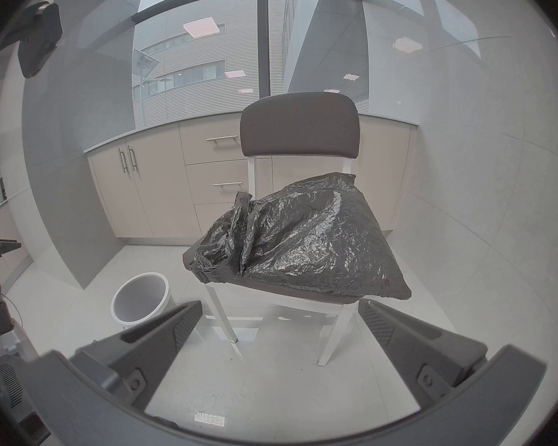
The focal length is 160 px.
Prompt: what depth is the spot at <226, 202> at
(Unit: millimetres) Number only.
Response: 861

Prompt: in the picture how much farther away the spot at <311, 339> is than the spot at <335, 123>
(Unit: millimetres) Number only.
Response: 121

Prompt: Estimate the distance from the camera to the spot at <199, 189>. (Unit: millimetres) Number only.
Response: 819

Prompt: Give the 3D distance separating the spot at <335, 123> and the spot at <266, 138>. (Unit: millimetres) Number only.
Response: 218

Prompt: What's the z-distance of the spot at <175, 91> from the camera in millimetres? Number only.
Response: 981

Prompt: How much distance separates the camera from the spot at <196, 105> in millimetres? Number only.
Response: 1069

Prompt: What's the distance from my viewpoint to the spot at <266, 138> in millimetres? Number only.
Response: 502

